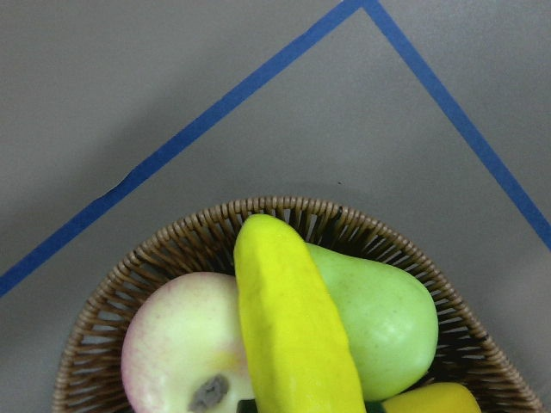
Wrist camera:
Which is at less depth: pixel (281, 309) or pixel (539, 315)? pixel (281, 309)
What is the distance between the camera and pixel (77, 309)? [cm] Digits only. 24.7
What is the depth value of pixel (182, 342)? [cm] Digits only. 17.0
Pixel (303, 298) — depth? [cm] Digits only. 15.9
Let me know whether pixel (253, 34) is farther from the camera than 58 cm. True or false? False.
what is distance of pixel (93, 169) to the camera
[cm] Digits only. 24.5
